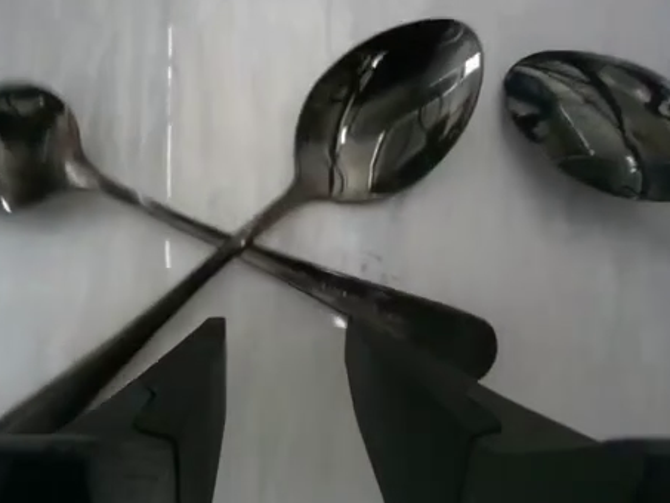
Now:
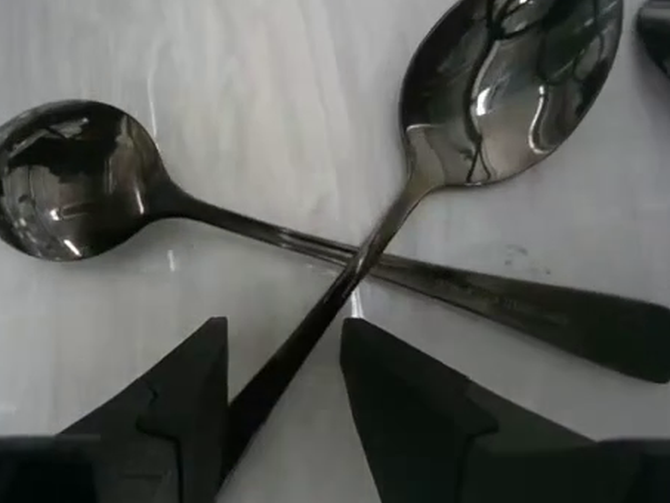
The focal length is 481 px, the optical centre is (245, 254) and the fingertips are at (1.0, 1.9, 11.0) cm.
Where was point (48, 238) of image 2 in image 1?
out of view
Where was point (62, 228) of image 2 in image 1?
[0, 188]
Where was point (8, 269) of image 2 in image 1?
out of view
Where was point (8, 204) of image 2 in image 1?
out of view
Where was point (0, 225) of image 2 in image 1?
out of view
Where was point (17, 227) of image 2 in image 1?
out of view
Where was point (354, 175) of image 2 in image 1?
[248, 177]
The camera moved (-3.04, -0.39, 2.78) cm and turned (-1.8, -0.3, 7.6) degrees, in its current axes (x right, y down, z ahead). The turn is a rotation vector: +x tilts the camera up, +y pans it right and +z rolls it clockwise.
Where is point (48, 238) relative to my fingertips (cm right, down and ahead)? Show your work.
Same point in image 1: out of view, so can't triangulate
Depth ≈ 10.2 cm
Right of the camera = (x − centre x) × depth ÷ focal length = (48 − 245) × 10.2 ÷ 481 = -4.2 cm
Down from the camera = (y − centre y) × depth ÷ focal length = (238 − 254) × 10.2 ÷ 481 = -0.3 cm
Offset = (right, down, depth) − fingertips = (-4.2, -0.3, 10.2) − (1.0, 1.9, 11.0) = (-5.2, -2.2, -0.8) cm
Between the fingers? no
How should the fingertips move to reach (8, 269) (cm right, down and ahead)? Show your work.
Same point in image 1: out of view, so can't triangulate
Depth ≈ 11.0 cm
Right of the camera = (x − centre x) × depth ÷ focal length = (8 − 245) × 11.0 ÷ 481 = -5.4 cm
Down from the camera = (y − centre y) × depth ÷ focal length = (269 − 254) × 11.0 ÷ 481 = 0.3 cm
Offset = (right, down, depth) − fingertips = (-5.4, 0.3, 11.0) − (1.0, 1.9, 11.0) = (-6.4, -1.6, 0.0) cm
Between the fingers? no
